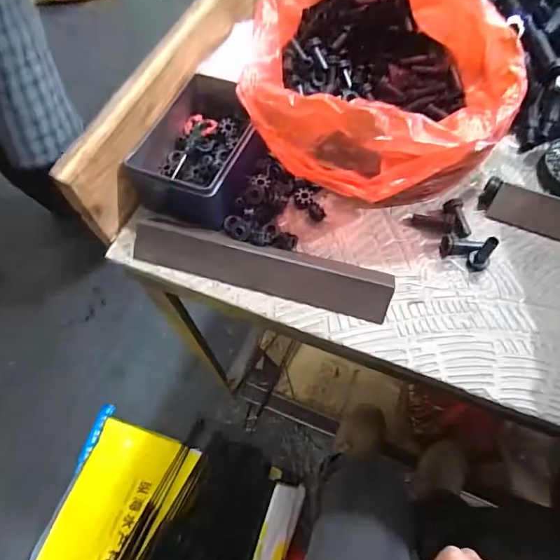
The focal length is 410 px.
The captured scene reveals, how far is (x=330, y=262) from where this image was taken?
387 millimetres

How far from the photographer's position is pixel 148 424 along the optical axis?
3.609 ft

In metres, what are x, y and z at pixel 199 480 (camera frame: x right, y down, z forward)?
(-0.201, 0.496, 1.014)

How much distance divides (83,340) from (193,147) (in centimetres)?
101.4

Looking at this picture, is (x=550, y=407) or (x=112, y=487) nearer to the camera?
(x=550, y=407)

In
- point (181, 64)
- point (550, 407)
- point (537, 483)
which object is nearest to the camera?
point (550, 407)

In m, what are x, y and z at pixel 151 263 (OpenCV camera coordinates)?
(-0.123, -0.016, 0.384)

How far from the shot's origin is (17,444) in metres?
1.068

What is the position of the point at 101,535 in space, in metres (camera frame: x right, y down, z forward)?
(-0.424, 0.607, 0.968)

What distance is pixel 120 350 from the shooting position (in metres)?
1.230

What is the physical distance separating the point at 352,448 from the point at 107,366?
756mm

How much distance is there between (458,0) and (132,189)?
1.165 ft

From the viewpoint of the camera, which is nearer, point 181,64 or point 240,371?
point 181,64

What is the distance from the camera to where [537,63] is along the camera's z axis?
442mm

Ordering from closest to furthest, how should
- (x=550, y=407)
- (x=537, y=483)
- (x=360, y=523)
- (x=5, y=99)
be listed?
(x=550, y=407) → (x=360, y=523) → (x=5, y=99) → (x=537, y=483)

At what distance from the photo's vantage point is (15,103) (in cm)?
80.1

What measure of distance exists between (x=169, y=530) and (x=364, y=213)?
93.2cm

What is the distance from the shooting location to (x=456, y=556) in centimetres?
22.1

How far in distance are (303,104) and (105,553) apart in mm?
1090

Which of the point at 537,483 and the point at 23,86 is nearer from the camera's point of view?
the point at 23,86

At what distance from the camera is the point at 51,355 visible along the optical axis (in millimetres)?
1216

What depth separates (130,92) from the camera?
361mm

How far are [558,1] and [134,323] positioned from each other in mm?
1192
